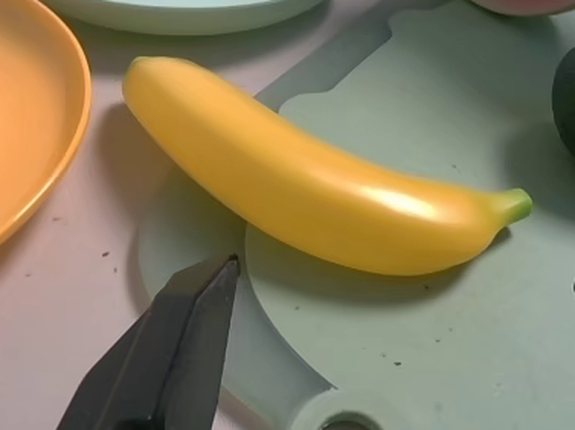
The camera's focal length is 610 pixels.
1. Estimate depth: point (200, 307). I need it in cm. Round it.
approx. 10 cm
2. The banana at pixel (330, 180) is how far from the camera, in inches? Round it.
approx. 7 in
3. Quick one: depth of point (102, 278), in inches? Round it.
approx. 8 in
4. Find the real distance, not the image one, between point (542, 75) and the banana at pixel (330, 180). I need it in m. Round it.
approx. 0.16 m
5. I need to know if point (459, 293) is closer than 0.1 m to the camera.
no
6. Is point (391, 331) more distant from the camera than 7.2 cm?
yes
